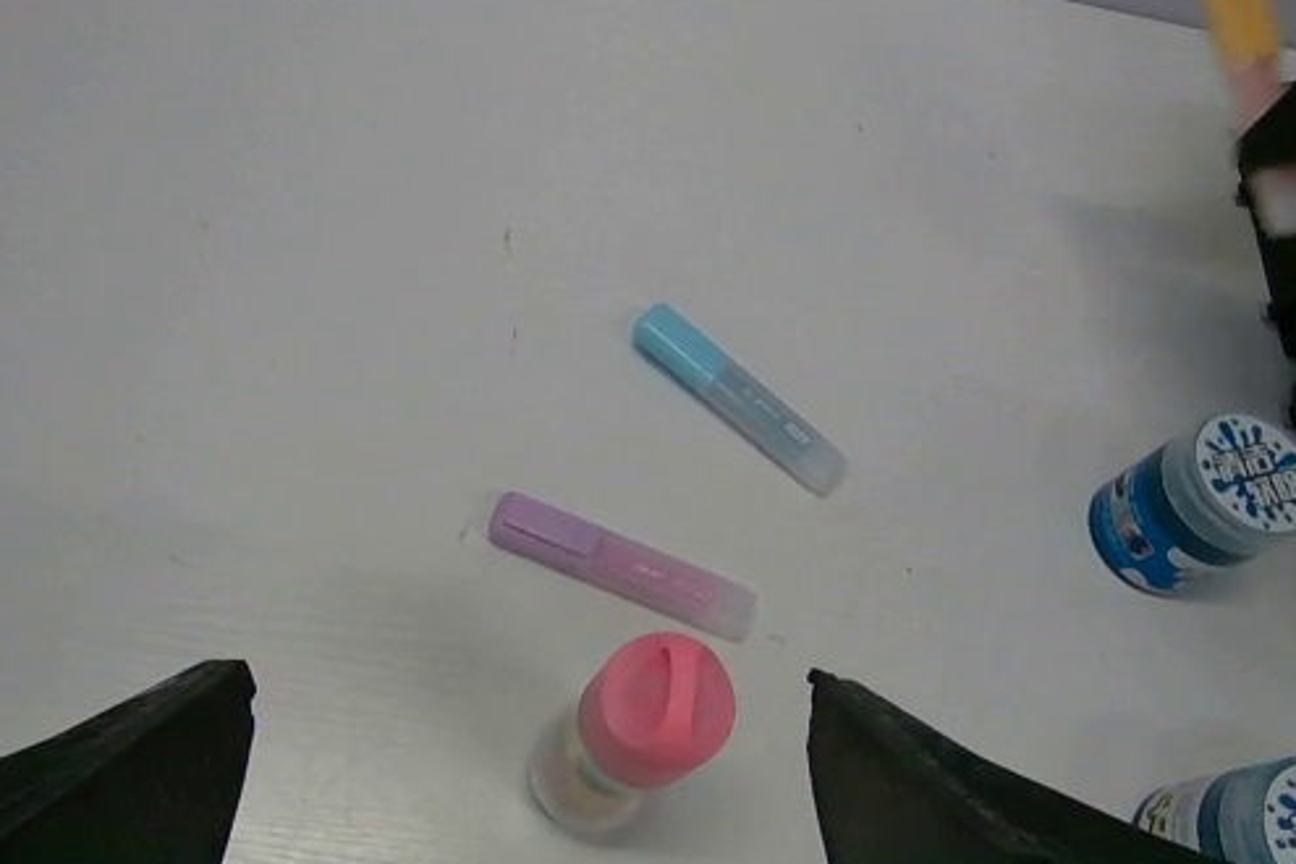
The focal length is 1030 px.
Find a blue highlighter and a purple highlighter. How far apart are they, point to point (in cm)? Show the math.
Blue highlighter: pixel (742, 401), depth ≈ 47.5 cm
Purple highlighter: pixel (621, 566), depth ≈ 43.3 cm
Gap across the image ≈ 9.6 cm
Depth gap = 47.5 - 43.3 = 4.2 cm
Straight-line distance = sqrt(gap across the image^2 + depth gap^2) = sqrt(9.6^2 + 4.2^2) = 10.5 cm
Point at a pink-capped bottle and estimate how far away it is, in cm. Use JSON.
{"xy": [629, 726], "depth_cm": 29.2}
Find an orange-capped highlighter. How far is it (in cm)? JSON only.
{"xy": [1239, 14], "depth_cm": 43.2}
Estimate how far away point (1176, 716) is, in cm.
47.0
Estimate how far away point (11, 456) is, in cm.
41.7
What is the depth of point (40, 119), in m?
0.478
